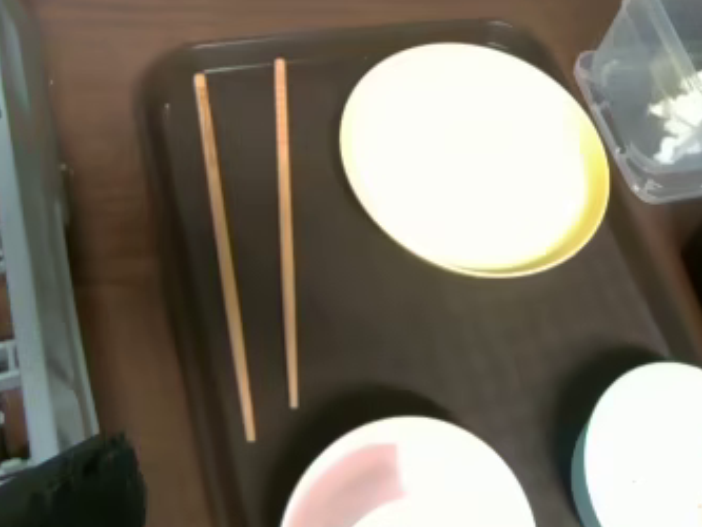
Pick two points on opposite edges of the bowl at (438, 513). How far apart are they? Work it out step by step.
Actual size ≈ 11.4 cm
Opposite edges: (285, 513), (530, 513)
Apparent size = 530 - 285 = 245 px
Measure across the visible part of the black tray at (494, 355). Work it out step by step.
Actual size ≈ 29.1 cm
Opposite edges: (177, 350), (647, 302)
Apparent size = √((647 - 177)² + (350 - 302)²) = 472 px
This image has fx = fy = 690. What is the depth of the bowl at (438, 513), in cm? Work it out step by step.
Distance from the camera = focal length · actual size / apparent size = 690 · 11.4 / 245 = 32.1 cm
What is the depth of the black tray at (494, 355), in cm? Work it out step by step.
Distance from the camera = focal length · actual size / apparent size = 690 · 29.1 / 472 = 42.5 cm
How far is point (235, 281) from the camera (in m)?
0.39
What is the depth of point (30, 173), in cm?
32.1
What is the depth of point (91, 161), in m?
0.41
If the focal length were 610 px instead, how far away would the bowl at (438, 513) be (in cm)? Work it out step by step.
Distance from the camera = focal length · actual size / apparent size = 610 · 11.4 / 245 = 28.4 cm
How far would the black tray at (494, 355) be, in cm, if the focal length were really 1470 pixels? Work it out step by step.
Distance from the camera = focal length · actual size / apparent size = 1470 · 29.1 / 472 = 90.6 cm
